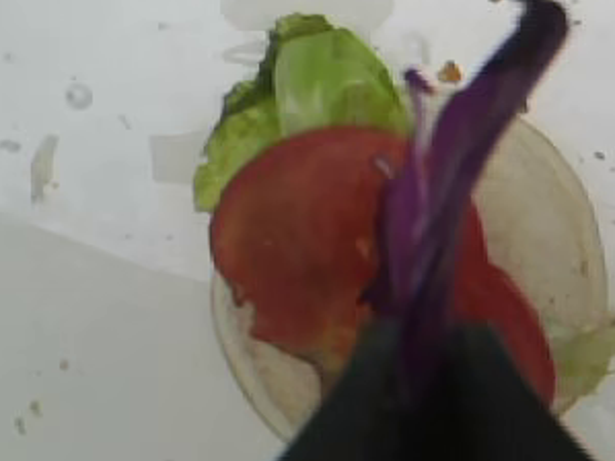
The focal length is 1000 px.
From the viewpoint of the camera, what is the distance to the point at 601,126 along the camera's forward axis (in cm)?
23.7

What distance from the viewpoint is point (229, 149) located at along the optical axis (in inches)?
8.80

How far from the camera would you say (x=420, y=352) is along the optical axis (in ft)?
0.357

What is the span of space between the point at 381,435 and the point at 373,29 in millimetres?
157

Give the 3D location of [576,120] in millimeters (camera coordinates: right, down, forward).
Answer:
(65, -26, 237)

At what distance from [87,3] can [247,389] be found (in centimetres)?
9.5

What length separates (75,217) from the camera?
0.802 ft

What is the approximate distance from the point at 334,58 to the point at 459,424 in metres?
0.136

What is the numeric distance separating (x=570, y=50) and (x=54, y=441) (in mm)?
156

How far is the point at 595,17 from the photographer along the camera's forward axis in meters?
0.231

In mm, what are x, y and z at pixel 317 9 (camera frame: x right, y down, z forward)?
(2, -51, 233)

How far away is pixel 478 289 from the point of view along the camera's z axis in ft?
0.689

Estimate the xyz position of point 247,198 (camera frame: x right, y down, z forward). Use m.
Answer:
(-0.012, -0.007, 0.214)

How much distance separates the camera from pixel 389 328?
0.116m

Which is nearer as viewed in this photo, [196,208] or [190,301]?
[196,208]

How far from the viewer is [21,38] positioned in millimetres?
236

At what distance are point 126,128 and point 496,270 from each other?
0.301ft

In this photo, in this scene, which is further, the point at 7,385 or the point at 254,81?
the point at 7,385

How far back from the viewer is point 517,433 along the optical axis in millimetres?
89
